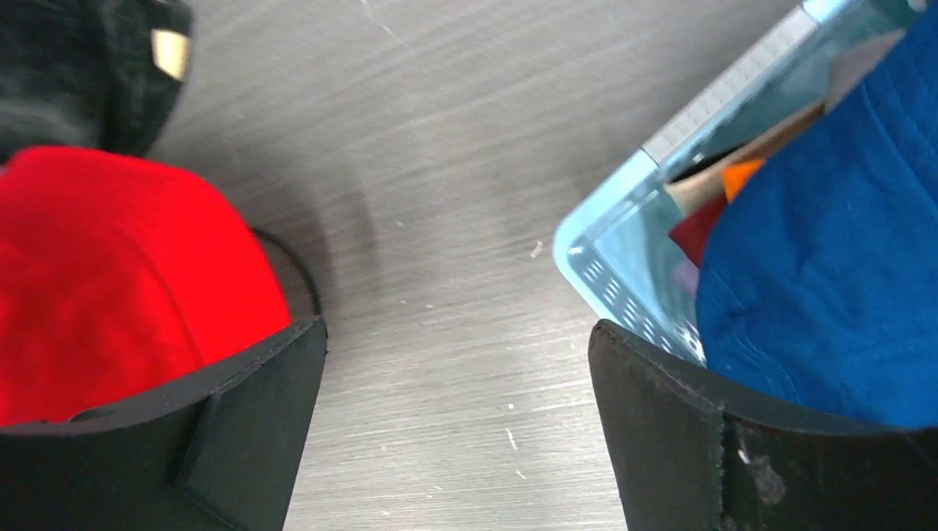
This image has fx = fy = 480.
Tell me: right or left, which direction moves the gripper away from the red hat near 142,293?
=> Right.
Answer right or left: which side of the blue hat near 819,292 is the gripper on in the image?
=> Left.
